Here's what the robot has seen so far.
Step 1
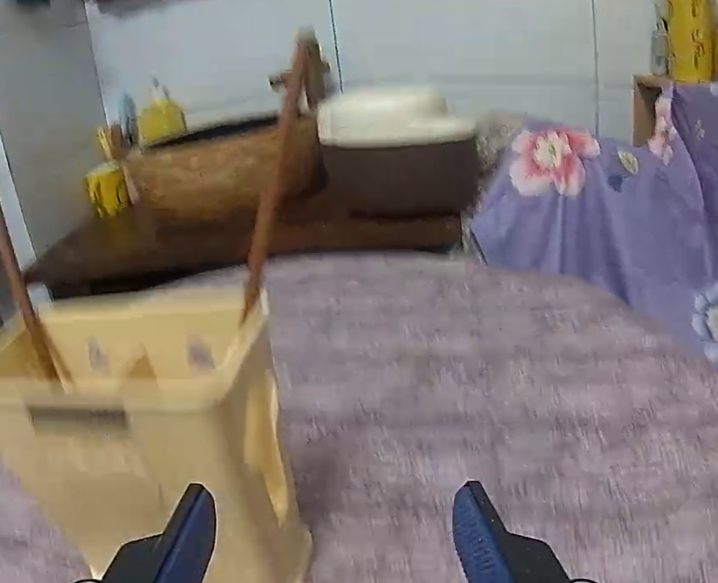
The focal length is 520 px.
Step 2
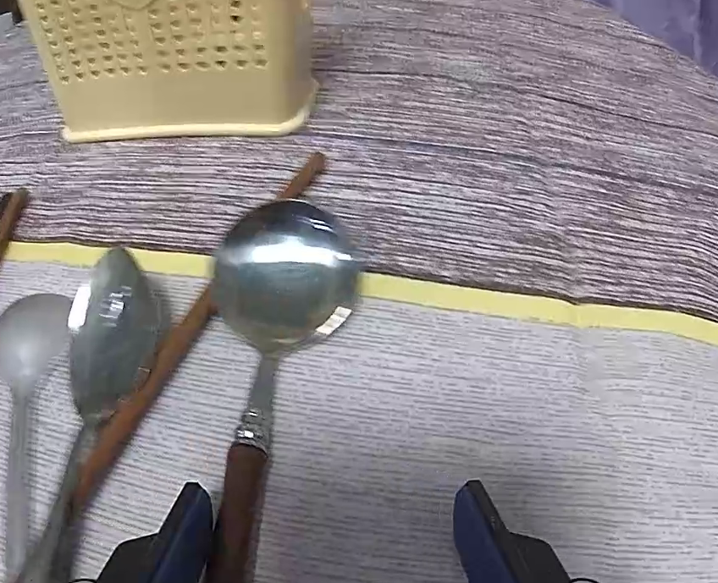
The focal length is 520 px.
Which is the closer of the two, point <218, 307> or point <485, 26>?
point <218, 307>
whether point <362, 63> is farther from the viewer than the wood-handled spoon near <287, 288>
yes
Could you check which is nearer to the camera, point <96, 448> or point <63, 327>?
point <96, 448>
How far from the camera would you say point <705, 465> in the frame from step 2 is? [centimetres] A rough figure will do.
roughly 13 centimeters
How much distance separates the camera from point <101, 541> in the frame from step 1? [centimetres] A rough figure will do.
roughly 22 centimeters
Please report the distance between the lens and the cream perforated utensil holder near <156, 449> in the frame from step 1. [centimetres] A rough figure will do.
roughly 17 centimeters
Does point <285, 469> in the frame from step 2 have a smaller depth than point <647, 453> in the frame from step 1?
yes
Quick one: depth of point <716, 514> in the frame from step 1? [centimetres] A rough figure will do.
roughly 24 centimeters
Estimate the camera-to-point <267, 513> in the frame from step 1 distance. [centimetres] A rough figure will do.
roughly 21 centimeters
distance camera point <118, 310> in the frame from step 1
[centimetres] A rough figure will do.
roughly 23 centimeters
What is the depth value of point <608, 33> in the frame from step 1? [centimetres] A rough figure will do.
roughly 101 centimeters
